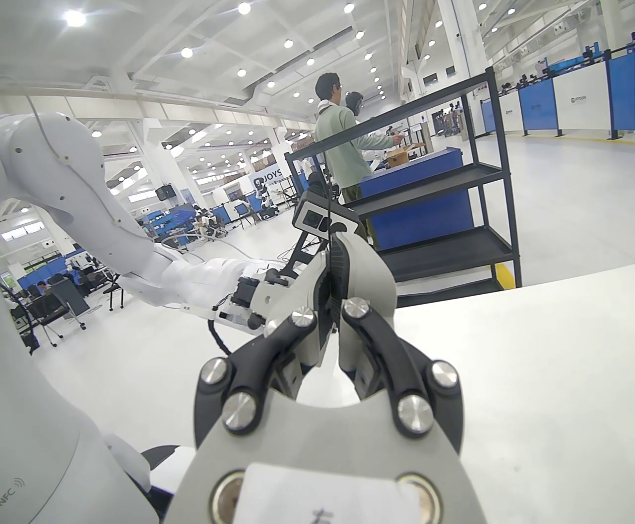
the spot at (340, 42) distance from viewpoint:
529.3 cm
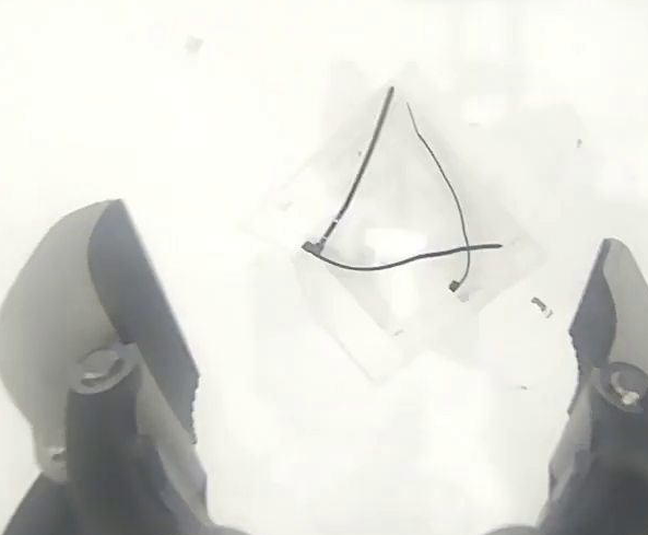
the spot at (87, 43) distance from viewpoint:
26.8 cm
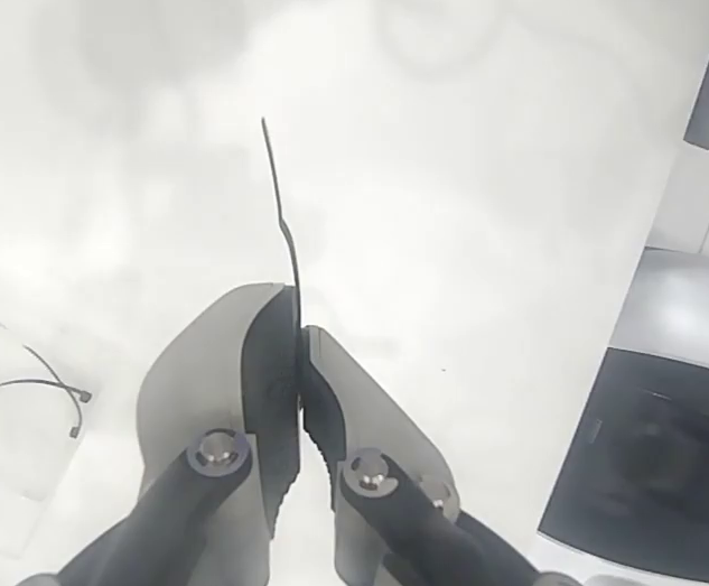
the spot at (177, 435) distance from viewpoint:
8.5 cm
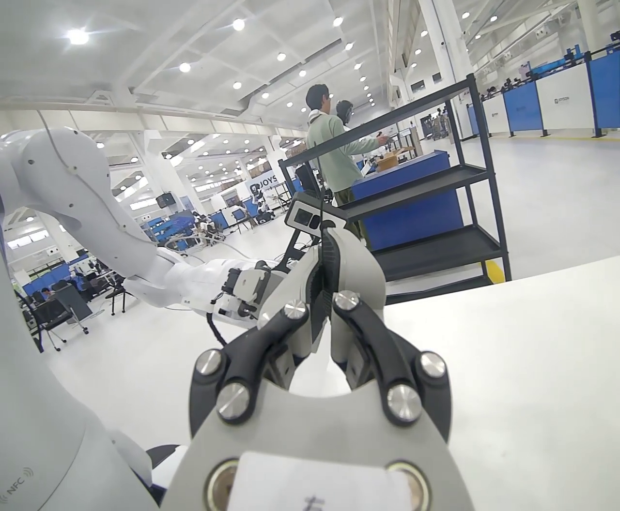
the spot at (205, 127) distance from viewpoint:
563.5 cm
